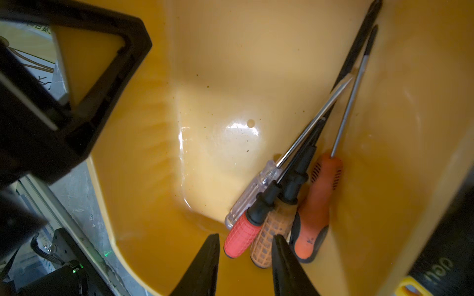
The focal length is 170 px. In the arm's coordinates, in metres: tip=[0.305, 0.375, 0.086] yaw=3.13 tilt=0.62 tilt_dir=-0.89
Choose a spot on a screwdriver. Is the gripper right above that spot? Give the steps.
Screwdriver: pixel (310, 227)
Spot straight below the gripper: (257, 222)
Offset right in the picture ≈ 0.035 m
Offset up in the picture ≈ -0.003 m
Picture right, in the arm's axes = (cos(yaw), sin(yaw)) = (cos(3.13), sin(3.13)) = (-1.000, 0.012)
Picture up, in the arm's axes = (-sin(yaw), cos(yaw)) = (-0.012, -1.000)
Move = offset right × picture right + offset up × picture up = 0.035 × (-1.000, 0.012) + (-0.003) × (-0.012, -1.000) = (-0.035, 0.003) m
New position = tip + move = (0.305, 0.375) + (-0.035, 0.003) = (0.270, 0.378) m
Distance to move = √((-0.035)² + 0.003²) = 0.035 m
Lined up (within 0.02 m)? 0.035 ≥ 0.02, so no
